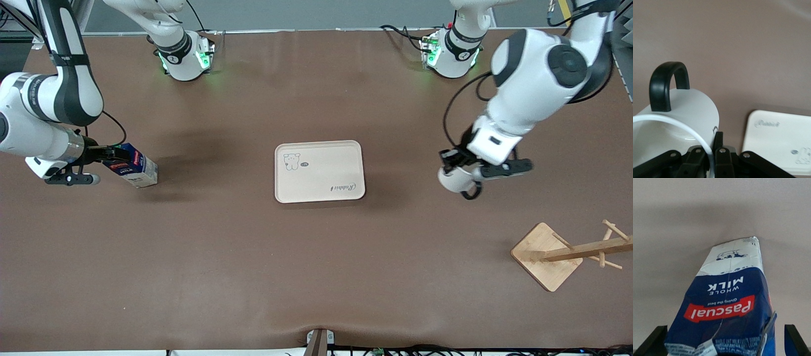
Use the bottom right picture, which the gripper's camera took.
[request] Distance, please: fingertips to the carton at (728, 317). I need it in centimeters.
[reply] 2.8 centimeters
